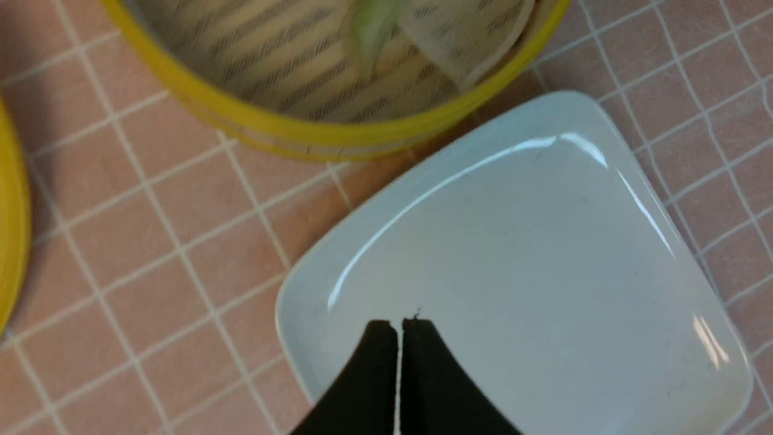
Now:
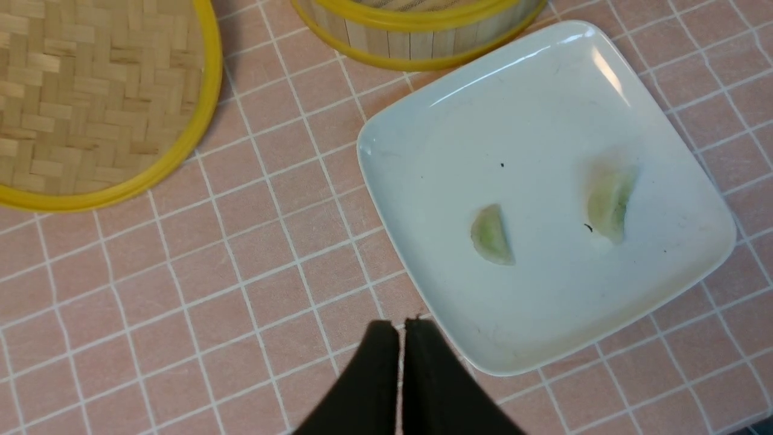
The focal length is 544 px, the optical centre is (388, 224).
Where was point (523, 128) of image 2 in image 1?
[500, 244]
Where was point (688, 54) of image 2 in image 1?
[690, 119]
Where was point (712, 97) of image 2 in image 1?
[714, 177]
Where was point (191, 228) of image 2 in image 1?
out of view
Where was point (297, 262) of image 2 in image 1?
out of view
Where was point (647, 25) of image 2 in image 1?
[644, 80]
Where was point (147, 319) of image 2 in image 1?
out of view
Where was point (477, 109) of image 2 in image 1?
[439, 221]
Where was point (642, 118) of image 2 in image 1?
[644, 220]
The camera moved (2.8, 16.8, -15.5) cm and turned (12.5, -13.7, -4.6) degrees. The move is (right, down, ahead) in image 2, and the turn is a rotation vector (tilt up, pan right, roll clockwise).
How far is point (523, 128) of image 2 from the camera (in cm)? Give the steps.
Same point in image 1: (500, 244)
Lens distortion: small
With the camera's turn undone = (500, 244) rotated by (-12.5, 13.7, 4.6) degrees = (646, 389)
Parallax in y = 389 - 128 = 261 px
Pixels from centre = 389 - 224 = 165 px
Depth = (focal length * move down - pixels from centre * move ahead) / parallax = (544 * 16.8 - 165 * (-15.5)) / 261 = (9139.2 - (-2557.5)) / 261 = 11696.7 / 261 = 44.8 cm
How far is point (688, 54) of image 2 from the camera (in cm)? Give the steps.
Same point in image 1: (690, 119)
Lens distortion: small
With the camera's turn undone = (690, 119) rotated by (-12.5, 13.7, 4.6) degrees = (888, 266)
Parallax in y = 266 - 54 = 212 px
Pixels from centre = 266 - 224 = 42 px
Depth = (focal length * move down - pixels from centre * move ahead) / parallax = (544 * 16.8 - 42 * (-15.5)) / 212 = (9139.2 - (-651)) / 212 = 9790.2 / 212 = 46.2 cm
